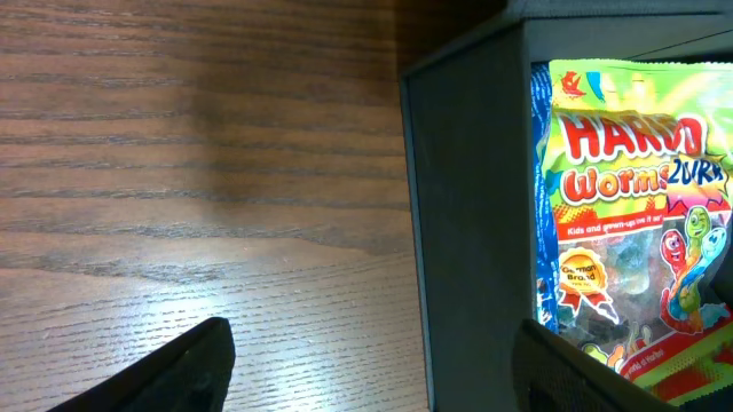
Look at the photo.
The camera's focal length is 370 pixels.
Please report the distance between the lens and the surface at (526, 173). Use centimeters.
10.2 cm.
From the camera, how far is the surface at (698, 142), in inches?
7.9 in.
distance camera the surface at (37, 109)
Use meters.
0.134 m.
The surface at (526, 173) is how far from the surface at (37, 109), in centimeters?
16.9 cm.
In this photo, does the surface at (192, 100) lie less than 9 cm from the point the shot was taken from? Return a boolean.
False
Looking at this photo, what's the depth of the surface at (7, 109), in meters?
0.132 m.
